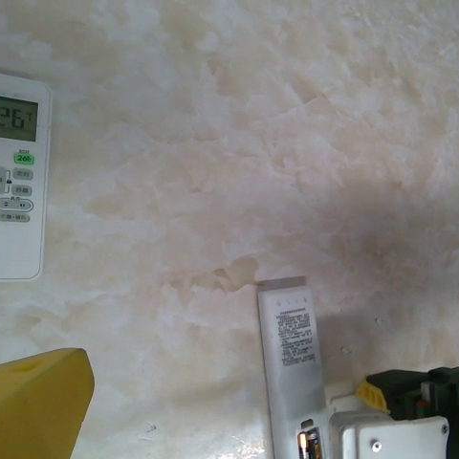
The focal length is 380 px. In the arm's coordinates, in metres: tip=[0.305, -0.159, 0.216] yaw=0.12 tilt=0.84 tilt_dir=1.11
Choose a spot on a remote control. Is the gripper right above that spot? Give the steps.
Remote control: at (290, 354)
Going straight down, the gripper lands at: (128, 332)
Offset right in the image ≈ 0.122 m
Offset up in the image ≈ -0.018 m
Image right, in the arm's axes = (cos(yaw), sin(yaw)) = (cos(0.12), sin(0.12)) = (0.993, 0.120)
Image up, in the arm's axes = (-sin(yaw), cos(yaw)) = (-0.120, 0.993)
Move = offset right × image right + offset up × image up = 0.122 × (0.993, 0.120) + (-0.018) × (-0.120, 0.993) = (0.123, -0.003) m
Target = tip + move = (0.305, -0.159) + (0.123, -0.003) = (0.428, -0.162) m
Distance to move = √(0.123² + (-0.003)²) = 0.123 m
Lined up (within 0.02 m)? 0.123 ≥ 0.02, so no
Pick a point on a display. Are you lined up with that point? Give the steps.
Display: at (7, 117)
Going straight down, the gripper lands at: (128, 332)
Offset right in the image ≈ -0.087 m
Offset up in the image ≈ 0.132 m
Image right, in the arm's axes = (cos(yaw), sin(yaw)) = (cos(0.12), sin(0.12)) = (0.993, 0.120)
Image up, in the arm's axes = (-sin(yaw), cos(yaw)) = (-0.120, 0.993)
Move = offset right × image right + offset up × image up = -0.087 × (0.993, 0.120) + 0.132 × (-0.120, 0.993) = (-0.102, 0.121) m
Target = tip + move = (0.305, -0.159) + (-0.102, 0.121) = (0.203, -0.038) m
Distance to move = √((-0.102)² + 0.121²) = 0.158 m
Lined up (within 0.02 m)? 0.158 ≥ 0.02, so no
